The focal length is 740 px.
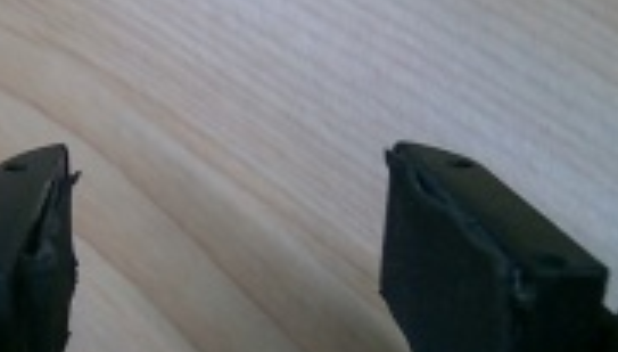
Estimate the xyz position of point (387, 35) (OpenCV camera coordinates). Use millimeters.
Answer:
(14, -26, 144)

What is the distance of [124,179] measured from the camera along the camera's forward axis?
0.446 feet

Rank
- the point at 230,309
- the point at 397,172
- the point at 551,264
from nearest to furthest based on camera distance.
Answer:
the point at 551,264 → the point at 397,172 → the point at 230,309

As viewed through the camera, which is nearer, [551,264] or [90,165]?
[551,264]

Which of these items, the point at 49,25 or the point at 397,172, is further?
the point at 49,25

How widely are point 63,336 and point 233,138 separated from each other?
0.065m

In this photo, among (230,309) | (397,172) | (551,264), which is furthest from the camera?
(230,309)

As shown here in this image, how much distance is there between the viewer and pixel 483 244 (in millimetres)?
77

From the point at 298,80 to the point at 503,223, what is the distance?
7.0 cm

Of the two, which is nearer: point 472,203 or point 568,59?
point 472,203

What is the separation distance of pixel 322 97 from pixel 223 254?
35 millimetres

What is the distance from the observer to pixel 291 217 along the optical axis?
13.4 cm

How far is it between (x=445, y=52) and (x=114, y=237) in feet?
0.229

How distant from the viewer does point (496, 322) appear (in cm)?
7.5

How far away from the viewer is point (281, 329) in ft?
0.421

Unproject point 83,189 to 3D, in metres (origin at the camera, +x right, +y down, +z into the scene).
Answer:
(-0.042, 0.003, 0.135)

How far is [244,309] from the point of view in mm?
129

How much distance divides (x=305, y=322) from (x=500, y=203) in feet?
0.176

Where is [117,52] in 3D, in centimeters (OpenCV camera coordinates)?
(-3.8, -2.5, 14.4)

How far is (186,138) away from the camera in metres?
0.138

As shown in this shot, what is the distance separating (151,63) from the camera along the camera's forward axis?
0.143 m

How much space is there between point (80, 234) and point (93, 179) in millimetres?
11

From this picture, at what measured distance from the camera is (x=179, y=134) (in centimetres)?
13.9
